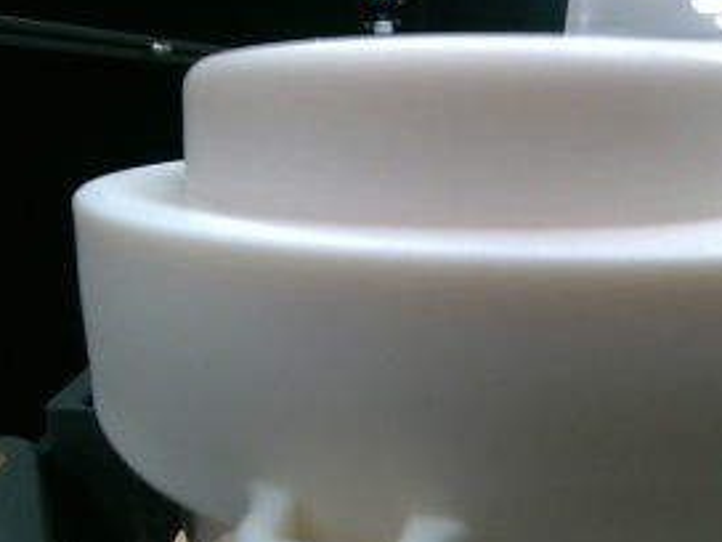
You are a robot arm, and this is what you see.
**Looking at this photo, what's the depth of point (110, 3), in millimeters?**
940

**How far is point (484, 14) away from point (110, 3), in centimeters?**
78.6

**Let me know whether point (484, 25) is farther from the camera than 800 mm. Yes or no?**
Yes.

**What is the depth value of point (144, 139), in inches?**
41.1

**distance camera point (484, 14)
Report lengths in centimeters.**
131.0

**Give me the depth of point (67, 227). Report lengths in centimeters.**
98.5

